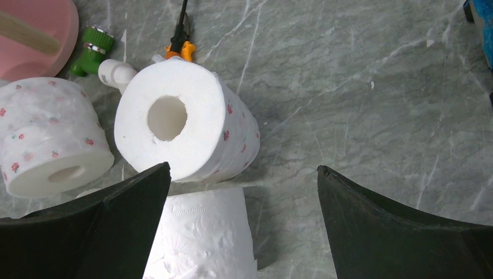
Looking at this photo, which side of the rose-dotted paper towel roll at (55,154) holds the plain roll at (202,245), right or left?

right

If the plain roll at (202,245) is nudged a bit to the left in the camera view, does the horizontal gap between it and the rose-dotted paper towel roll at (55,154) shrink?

yes

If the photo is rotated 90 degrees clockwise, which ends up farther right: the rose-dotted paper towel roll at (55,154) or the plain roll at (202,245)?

the rose-dotted paper towel roll

